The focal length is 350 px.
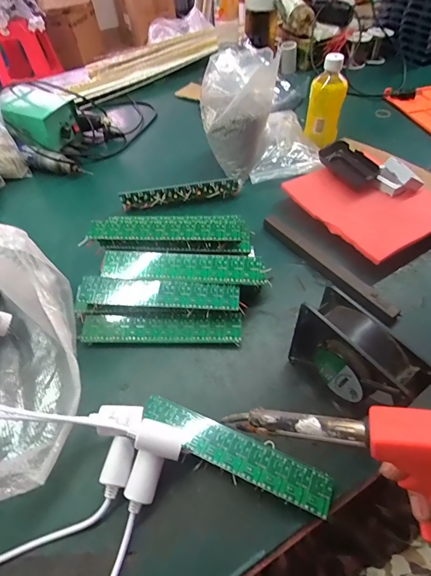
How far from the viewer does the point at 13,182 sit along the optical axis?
0.69 meters

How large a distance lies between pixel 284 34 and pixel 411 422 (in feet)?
3.30

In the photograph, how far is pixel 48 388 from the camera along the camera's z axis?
1.331 feet

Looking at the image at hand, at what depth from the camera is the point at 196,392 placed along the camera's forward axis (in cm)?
40.3

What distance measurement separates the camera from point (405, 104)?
0.72 meters

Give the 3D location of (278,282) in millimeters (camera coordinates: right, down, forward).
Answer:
(89, -8, 491)

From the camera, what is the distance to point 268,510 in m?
0.33

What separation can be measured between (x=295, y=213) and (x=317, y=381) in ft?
0.91

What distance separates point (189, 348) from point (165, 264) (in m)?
0.11

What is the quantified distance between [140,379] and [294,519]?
0.21m

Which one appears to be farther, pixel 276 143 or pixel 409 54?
pixel 409 54

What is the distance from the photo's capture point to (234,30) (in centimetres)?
87.2

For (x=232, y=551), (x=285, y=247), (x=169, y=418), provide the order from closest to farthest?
(x=232, y=551)
(x=169, y=418)
(x=285, y=247)

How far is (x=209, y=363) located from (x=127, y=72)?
2.906ft

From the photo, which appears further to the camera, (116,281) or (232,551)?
(116,281)

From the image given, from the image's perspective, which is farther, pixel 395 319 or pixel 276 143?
pixel 276 143

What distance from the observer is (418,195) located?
536mm

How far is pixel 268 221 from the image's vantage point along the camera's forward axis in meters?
0.55

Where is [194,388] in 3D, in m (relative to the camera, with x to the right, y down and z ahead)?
(-0.025, 0.117, 0.406)

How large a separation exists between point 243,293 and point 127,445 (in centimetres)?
23.3

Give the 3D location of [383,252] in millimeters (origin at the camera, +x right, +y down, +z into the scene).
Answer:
(229, -48, 473)

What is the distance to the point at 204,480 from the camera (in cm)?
34.5

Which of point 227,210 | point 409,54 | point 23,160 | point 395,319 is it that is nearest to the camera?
point 395,319
